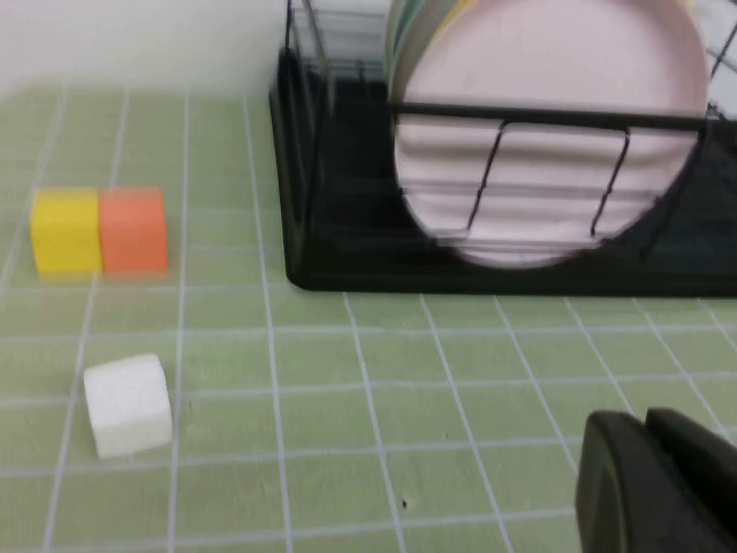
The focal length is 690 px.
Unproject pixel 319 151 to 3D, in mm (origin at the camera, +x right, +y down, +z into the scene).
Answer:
(-27, -81, 416)

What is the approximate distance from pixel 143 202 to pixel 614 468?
0.39 metres

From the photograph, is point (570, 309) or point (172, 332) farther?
point (570, 309)

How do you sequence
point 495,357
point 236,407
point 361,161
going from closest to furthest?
point 236,407
point 495,357
point 361,161

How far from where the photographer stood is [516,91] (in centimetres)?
44.3

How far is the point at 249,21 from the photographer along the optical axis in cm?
64.0

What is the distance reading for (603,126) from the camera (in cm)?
39.2

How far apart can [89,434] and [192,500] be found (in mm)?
63

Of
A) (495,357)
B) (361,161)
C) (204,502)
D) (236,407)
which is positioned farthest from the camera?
(361,161)

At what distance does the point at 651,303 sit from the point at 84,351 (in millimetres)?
365

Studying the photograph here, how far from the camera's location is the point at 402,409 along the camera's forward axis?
37.6 centimetres

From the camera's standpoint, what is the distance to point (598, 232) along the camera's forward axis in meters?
0.48

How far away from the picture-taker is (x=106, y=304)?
0.41 meters

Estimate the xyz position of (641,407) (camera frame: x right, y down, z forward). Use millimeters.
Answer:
(160, 70, 403)

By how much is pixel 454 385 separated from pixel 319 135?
165 millimetres

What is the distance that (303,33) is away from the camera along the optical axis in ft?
2.15

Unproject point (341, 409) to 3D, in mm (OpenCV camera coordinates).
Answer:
(-12, 66, 370)

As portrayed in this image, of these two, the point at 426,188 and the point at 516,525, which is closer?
the point at 516,525

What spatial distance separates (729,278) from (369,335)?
10.37 inches

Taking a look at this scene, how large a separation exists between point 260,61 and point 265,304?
32.9 cm

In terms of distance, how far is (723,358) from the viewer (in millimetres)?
452

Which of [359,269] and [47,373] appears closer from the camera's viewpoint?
[47,373]

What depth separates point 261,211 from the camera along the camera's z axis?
0.51 metres
